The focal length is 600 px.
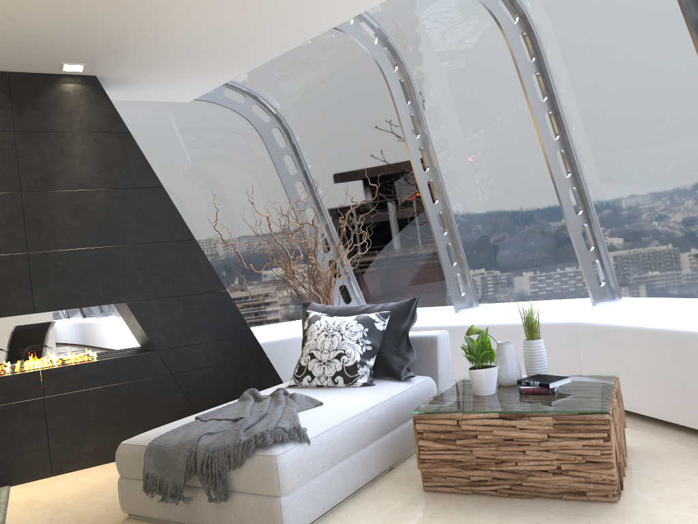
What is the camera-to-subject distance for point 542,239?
500 cm

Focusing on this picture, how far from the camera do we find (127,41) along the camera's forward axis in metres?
4.06

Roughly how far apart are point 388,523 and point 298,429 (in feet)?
1.98

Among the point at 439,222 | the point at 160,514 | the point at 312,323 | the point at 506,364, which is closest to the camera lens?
the point at 160,514

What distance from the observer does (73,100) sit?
4.51 metres

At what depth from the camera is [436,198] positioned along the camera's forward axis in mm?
5406

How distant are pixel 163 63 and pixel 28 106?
1014 mm

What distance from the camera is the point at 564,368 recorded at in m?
4.55

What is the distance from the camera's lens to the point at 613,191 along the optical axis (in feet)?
14.3

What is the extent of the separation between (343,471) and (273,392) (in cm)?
81

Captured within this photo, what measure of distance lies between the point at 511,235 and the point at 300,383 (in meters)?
2.29

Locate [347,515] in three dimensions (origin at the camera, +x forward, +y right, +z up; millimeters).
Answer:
(2981, -5, -1249)

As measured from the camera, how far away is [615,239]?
4527 millimetres

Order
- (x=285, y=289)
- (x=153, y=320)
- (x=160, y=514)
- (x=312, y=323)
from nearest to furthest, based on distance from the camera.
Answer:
(x=160, y=514)
(x=312, y=323)
(x=153, y=320)
(x=285, y=289)

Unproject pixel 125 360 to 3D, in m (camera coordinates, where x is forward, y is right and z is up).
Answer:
(4.56, -1.68, -0.74)

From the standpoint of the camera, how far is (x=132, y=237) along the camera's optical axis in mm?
4646

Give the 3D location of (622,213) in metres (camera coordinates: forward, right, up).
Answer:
(4.35, 1.97, 0.35)

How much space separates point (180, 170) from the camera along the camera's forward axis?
19.0 feet

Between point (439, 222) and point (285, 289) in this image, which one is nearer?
point (439, 222)

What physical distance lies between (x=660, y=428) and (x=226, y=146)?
4.46m

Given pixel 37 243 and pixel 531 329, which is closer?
pixel 531 329

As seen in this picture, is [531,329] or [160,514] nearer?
[160,514]

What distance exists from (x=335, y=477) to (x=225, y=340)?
216cm
